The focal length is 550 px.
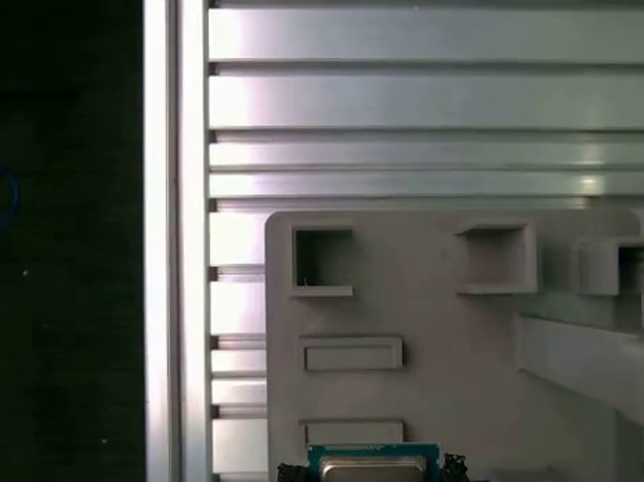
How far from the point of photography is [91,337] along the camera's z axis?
1158 mm

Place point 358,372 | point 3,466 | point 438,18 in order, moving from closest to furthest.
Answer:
point 358,372 → point 438,18 → point 3,466

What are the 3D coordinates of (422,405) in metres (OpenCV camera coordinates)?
(0.057, 0.094, 0.305)

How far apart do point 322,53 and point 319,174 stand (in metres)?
0.072

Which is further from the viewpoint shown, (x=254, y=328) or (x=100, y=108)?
(x=100, y=108)

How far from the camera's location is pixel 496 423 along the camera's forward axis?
0.998 ft

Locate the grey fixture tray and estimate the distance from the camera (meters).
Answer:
[452, 392], 0.306 meters

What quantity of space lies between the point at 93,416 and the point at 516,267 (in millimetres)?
1098

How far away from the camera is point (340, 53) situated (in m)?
0.326

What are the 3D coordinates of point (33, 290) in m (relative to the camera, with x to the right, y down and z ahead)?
(-0.610, 0.106, 1.169)

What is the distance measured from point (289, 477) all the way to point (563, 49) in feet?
0.979

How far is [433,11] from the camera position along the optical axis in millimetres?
328

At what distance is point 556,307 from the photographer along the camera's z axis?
309mm

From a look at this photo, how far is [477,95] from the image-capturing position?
325 mm

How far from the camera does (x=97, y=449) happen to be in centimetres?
113.7

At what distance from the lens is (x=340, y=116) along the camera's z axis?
324 mm

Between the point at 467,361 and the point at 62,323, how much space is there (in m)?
1.069

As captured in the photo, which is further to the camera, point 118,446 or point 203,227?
point 118,446
